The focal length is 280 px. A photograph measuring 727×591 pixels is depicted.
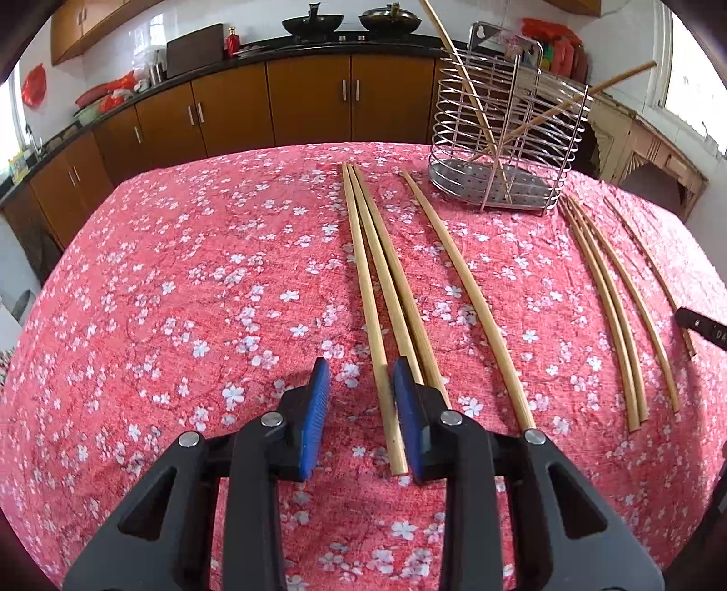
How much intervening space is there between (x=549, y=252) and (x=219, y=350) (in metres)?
0.237

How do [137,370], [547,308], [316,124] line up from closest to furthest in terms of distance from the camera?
1. [137,370]
2. [547,308]
3. [316,124]

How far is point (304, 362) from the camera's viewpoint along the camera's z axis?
0.420ft

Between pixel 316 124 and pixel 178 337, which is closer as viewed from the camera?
pixel 178 337

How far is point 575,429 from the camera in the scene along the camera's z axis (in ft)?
0.330

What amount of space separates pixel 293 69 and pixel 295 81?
2.35 inches

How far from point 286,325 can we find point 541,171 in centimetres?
35.3

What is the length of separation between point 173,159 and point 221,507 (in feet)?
5.214

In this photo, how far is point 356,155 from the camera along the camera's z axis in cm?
27.3

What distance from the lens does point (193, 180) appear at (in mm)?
252

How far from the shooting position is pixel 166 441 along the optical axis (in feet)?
0.313

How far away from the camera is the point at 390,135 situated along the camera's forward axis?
1.170 m

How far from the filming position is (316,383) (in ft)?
0.298

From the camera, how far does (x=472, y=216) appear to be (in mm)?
208

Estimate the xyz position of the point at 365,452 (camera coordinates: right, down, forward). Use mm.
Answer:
(1, 64, 102)

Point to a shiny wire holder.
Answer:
(507,150)

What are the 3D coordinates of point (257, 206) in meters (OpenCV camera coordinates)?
(-0.086, -0.073, 0.211)
